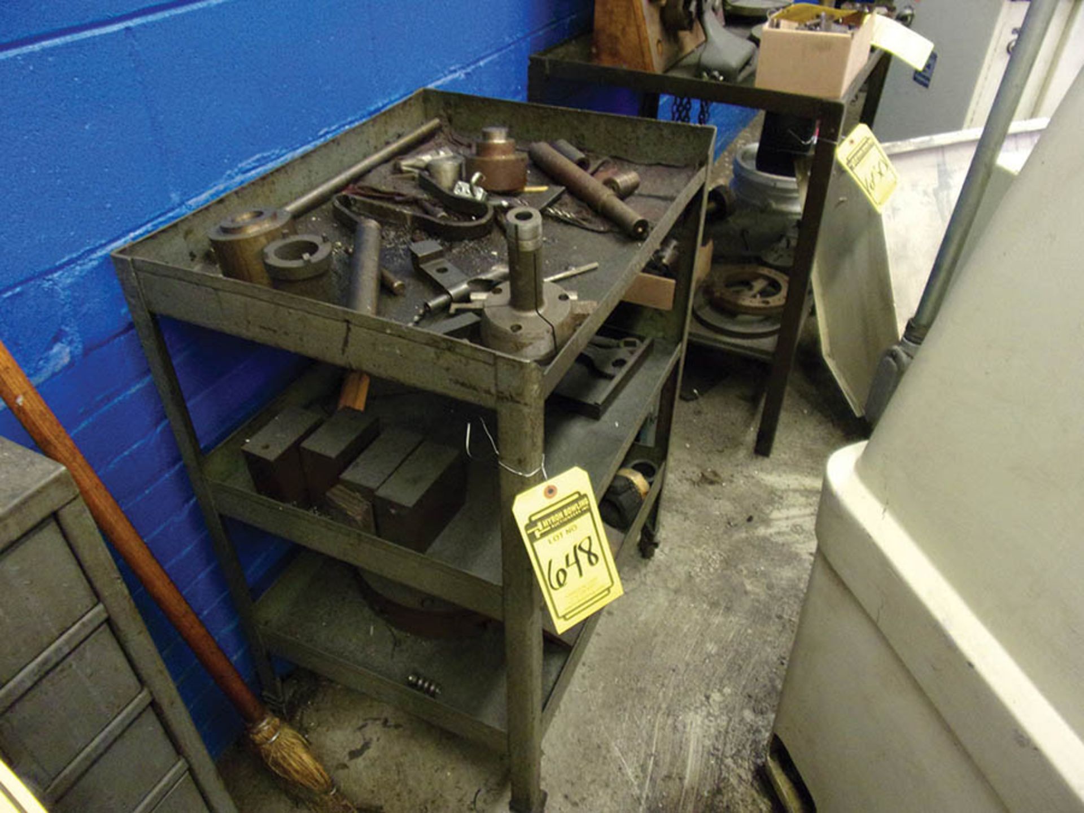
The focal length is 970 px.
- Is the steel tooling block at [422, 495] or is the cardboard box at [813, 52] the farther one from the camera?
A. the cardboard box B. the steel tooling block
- A
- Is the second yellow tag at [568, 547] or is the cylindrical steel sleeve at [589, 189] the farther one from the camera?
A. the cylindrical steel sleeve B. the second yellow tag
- A
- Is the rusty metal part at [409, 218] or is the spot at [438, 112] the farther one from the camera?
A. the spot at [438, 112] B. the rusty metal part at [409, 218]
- A
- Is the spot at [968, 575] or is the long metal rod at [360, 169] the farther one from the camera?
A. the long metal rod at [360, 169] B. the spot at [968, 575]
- A
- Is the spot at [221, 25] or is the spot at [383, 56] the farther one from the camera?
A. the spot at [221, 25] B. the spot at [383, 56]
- B
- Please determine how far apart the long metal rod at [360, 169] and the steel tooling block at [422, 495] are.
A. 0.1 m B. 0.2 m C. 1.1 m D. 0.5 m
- D
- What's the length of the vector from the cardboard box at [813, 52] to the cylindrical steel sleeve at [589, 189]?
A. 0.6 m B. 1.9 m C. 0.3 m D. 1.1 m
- A
